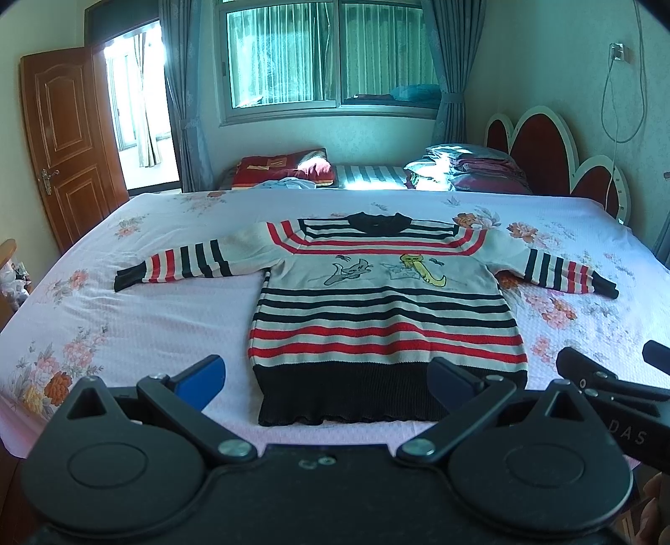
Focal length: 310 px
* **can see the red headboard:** yes
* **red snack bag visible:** no
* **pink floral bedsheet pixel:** (126,319)
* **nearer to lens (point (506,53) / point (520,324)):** point (520,324)
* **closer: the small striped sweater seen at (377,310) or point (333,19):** the small striped sweater seen at (377,310)
